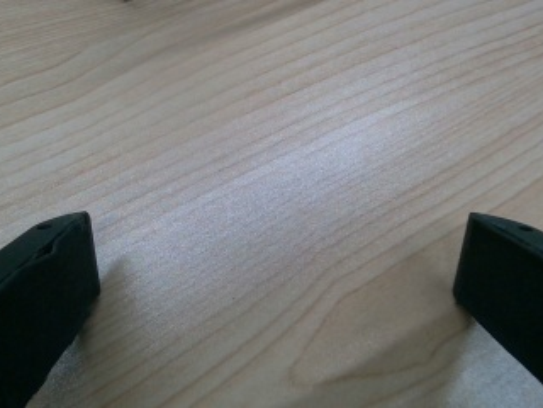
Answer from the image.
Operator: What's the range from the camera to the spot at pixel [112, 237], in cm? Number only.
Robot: 10.0
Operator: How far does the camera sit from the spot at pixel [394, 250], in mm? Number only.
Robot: 106
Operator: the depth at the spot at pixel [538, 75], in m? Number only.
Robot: 0.142
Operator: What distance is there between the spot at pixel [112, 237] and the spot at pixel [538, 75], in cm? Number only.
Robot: 15.8
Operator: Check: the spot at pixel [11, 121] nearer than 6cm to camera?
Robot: no
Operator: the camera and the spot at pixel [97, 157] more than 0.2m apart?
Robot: no
